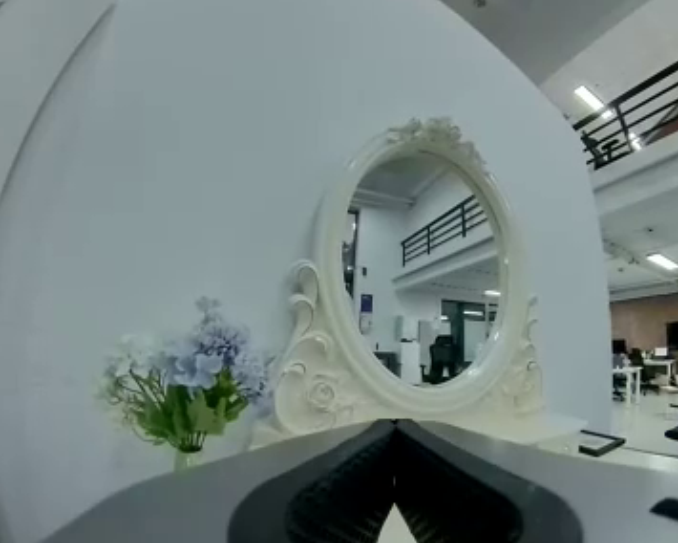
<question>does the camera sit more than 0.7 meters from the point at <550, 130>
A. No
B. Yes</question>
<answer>B. Yes</answer>
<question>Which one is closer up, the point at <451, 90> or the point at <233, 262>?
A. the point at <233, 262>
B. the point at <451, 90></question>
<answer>A. the point at <233, 262></answer>
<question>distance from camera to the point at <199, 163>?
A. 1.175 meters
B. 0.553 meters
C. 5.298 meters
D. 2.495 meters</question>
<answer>B. 0.553 meters</answer>
